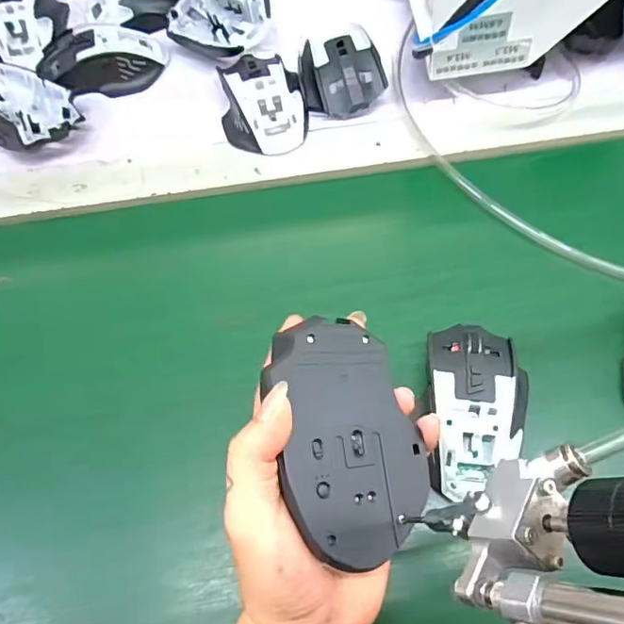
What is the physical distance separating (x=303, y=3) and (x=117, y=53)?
0.647 ft

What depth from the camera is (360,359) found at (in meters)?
0.257

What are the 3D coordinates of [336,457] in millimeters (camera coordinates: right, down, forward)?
(12, 66, 235)

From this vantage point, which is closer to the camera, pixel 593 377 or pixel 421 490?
pixel 421 490

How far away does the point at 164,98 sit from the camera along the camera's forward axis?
50.9 centimetres

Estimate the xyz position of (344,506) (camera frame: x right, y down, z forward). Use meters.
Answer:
(0.015, 0.087, 0.229)

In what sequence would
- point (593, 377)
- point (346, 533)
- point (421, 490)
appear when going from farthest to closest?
point (593, 377) > point (421, 490) > point (346, 533)

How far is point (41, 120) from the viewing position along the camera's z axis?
1.623 ft

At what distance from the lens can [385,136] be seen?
46.7 cm

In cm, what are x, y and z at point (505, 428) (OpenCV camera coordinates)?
(11.9, 7.2, 31.3)

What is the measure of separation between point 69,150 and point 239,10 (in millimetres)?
208

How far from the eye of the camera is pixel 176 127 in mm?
489

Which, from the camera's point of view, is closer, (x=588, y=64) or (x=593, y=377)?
(x=593, y=377)

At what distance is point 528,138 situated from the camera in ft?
1.540

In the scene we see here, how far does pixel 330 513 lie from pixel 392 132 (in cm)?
35.0

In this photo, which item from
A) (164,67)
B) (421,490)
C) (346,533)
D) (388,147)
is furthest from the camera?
(164,67)

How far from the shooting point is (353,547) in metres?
0.224

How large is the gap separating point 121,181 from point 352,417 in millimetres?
321

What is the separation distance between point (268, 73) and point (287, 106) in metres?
0.034

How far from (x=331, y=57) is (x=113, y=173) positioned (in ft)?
0.697

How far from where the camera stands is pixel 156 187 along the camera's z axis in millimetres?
455

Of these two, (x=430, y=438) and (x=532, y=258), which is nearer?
(x=430, y=438)

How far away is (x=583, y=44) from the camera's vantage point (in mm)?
488
